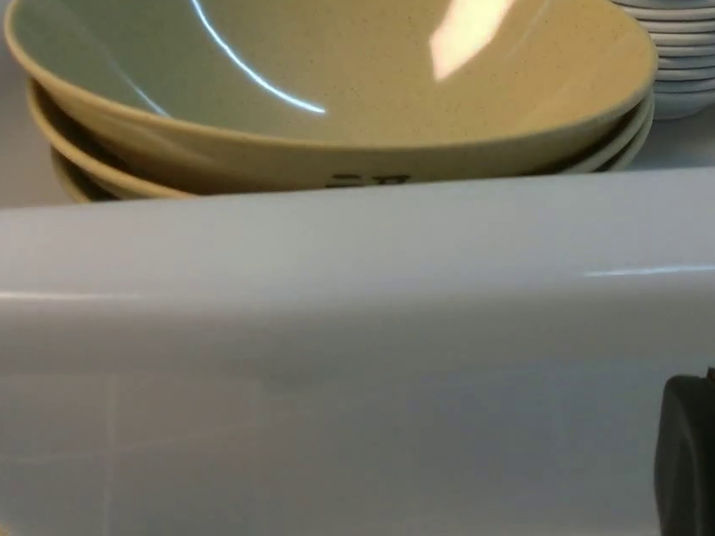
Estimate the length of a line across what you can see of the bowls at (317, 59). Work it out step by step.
Real size ≈ 20.8 cm
Endpoints: (30, 77), (651, 40)
Apparent size = √((651 − 30)² + (77 − 40)²) = 622 px
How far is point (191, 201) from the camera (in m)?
0.14
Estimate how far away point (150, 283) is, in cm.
12.8
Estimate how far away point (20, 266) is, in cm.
13.1
